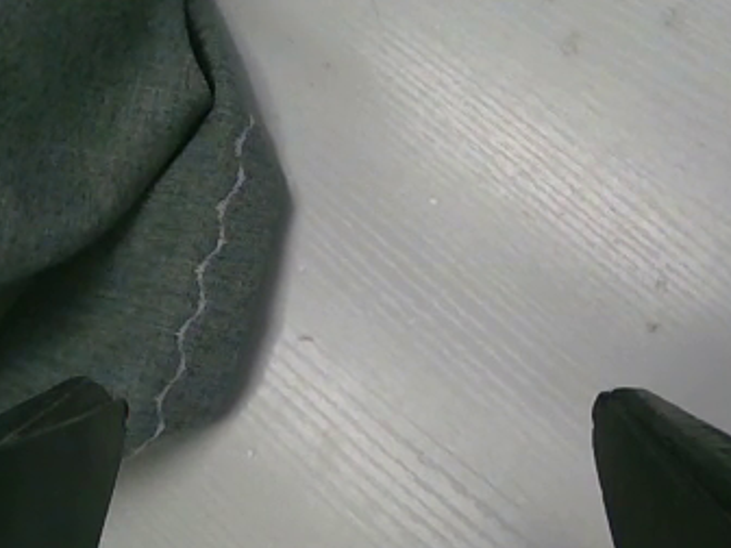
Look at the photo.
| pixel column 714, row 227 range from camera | 24 cm |
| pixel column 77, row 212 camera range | 29 cm |
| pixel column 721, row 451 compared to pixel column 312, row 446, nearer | Pixel column 721, row 451 |
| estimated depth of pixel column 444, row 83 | 28 cm |
